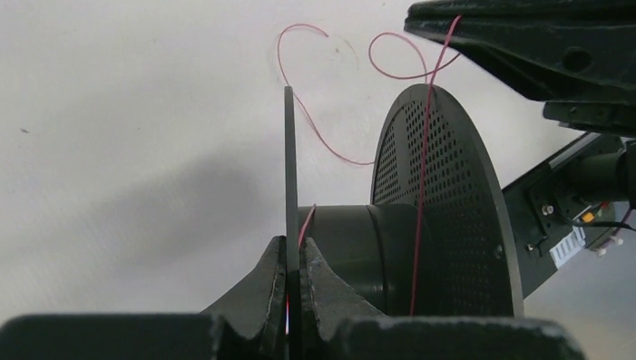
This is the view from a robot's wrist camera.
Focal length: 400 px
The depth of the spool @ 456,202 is 0.156 meters.
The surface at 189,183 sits 0.360 meters from the camera.
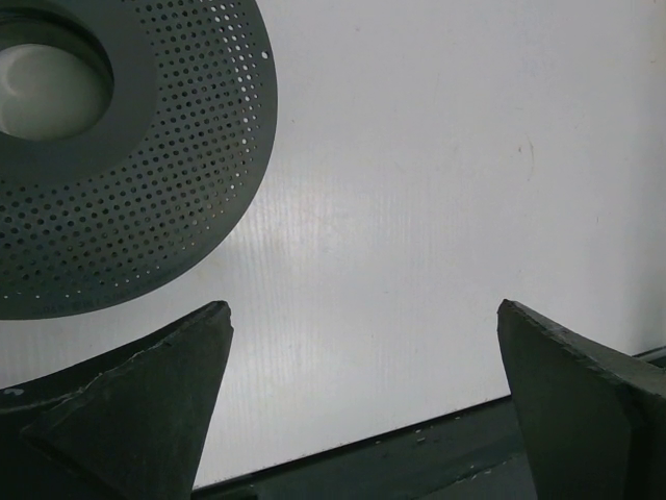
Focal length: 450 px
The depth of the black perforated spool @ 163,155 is 0.210 meters.
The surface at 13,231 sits 0.187 meters from the camera.
